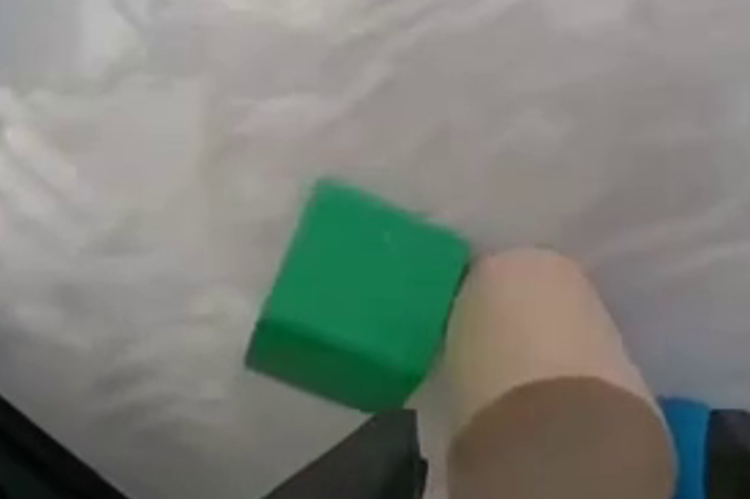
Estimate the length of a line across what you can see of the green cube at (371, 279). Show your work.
Actual size ≈ 3.5 cm
Opposite edges: (322, 395), (400, 212)
Apparent size = √((400 - 322)² + (395 - 212)²) = 199 px
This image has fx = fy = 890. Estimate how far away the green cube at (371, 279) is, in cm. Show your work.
Depth = focal length × actual size / apparent size = 890 × 3.5 / 199 = 15.7 cm
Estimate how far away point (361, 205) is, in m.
0.155
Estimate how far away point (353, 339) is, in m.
0.145
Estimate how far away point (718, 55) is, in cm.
15.3
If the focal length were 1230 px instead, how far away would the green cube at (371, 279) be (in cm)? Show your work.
Depth = focal length × actual size / apparent size = 1230 × 3.5 / 199 = 21.6 cm
